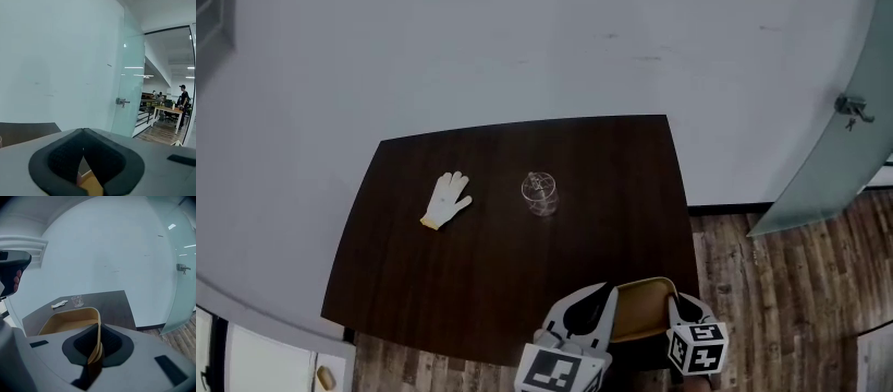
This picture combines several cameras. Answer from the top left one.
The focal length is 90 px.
closest to lens, point column 144, row 23 or point column 82, row 39: Point column 82, row 39
closest to lens, point column 158, row 71 or point column 102, row 110: Point column 102, row 110
closest to lens, point column 150, row 113 or point column 123, row 132: Point column 123, row 132
3D distance between point column 123, row 132 and point column 150, row 113: 3.20 m
distance from camera to point column 110, row 100: 1.32 m
measured distance point column 158, row 71 to point column 110, row 100: 3.83 m
